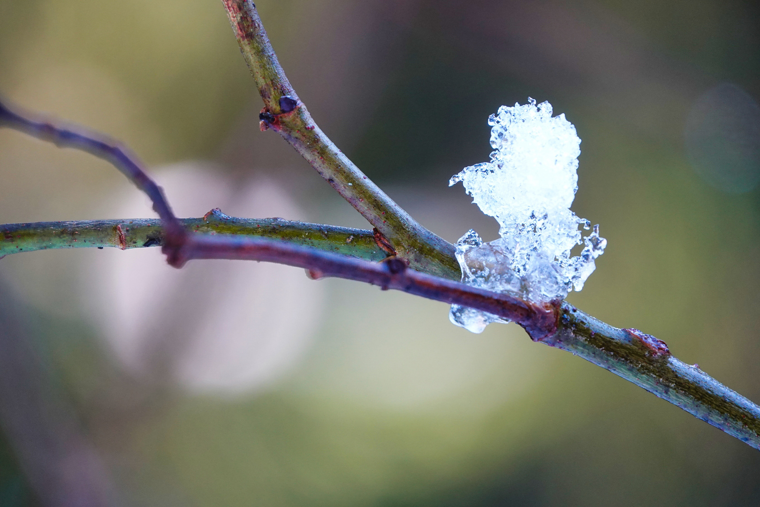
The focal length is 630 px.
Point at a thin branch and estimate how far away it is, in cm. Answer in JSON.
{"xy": [375, 274], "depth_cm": 4.8}
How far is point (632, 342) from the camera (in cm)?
6.3
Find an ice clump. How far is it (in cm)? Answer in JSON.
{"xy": [526, 213], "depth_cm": 6.8}
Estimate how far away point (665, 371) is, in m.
0.063
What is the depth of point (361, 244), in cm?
7.0
